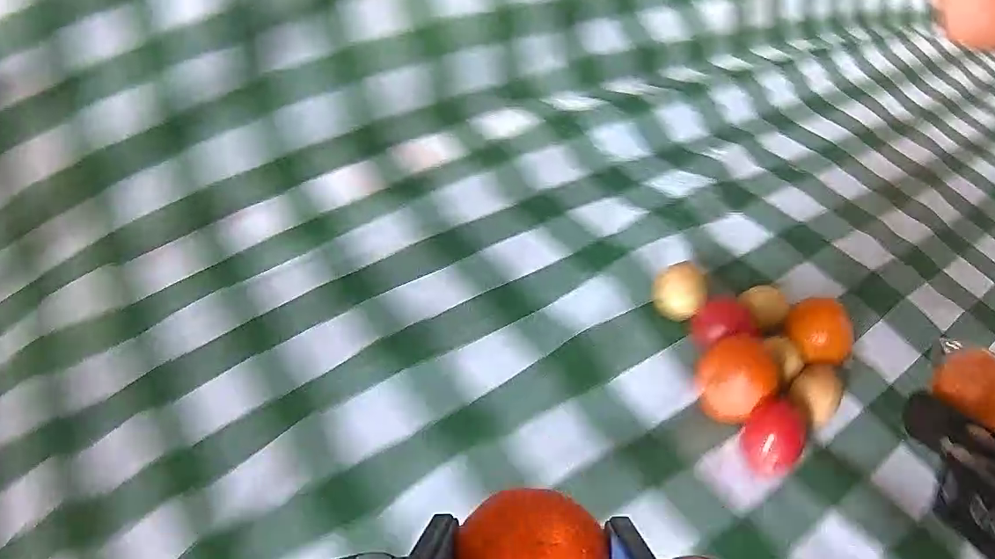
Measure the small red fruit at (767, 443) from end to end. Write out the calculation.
Real span ≈ 3.1 cm
Opposite edges: (748, 463), (801, 410)
Span in pixels = √((801 - 748)² + (463 - 410)²) = 75 px
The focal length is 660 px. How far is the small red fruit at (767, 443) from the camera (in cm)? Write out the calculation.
Distance from the camera = focal length × real span / span in pixels = 660 × 3.1 / 75 = 27.3 cm
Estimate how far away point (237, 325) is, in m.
0.311
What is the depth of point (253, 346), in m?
0.302
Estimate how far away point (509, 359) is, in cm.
29.8
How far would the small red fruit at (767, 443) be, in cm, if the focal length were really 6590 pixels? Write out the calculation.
Distance from the camera = focal length × real span / span in pixels = 6590 × 3.1 / 75 = 272.4 cm
